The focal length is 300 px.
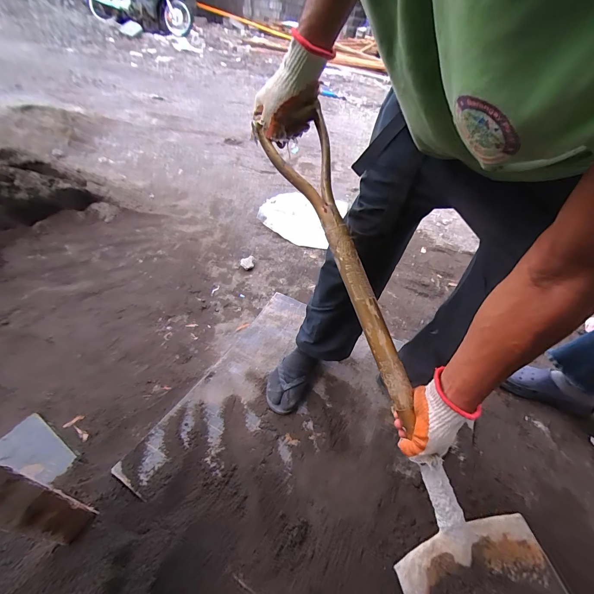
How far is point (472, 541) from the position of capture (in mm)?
489

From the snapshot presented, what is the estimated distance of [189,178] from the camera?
167.9cm

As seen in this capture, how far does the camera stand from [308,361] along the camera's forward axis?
32.55 inches

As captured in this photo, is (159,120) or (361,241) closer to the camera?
(361,241)

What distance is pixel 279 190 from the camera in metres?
1.69

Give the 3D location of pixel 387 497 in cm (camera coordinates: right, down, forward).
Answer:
(18.8, 41.7, 62.5)

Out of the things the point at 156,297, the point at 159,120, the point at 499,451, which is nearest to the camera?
the point at 499,451

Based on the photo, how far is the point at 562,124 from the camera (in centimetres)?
16.6

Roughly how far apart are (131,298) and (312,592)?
952 millimetres

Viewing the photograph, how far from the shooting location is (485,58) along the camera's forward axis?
0.544 feet

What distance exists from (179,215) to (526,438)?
150.2 cm

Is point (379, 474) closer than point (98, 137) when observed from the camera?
Yes

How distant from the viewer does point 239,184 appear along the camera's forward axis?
169.8cm

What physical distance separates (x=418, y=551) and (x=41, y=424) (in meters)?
0.84

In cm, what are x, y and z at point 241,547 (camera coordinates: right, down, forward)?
(-9.7, 44.1, 52.8)

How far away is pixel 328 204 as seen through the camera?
0.47m

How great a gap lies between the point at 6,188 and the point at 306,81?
1215mm

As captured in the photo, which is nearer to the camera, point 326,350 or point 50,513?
point 50,513

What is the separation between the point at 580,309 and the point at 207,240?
123.6 cm

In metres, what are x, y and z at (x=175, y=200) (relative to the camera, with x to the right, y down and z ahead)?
(-0.603, -0.477, 1.483)

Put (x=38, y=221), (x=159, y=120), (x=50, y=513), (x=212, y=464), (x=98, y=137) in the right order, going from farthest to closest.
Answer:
1. (x=159, y=120)
2. (x=98, y=137)
3. (x=38, y=221)
4. (x=212, y=464)
5. (x=50, y=513)

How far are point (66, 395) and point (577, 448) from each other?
1302 millimetres

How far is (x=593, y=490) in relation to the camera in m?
0.67
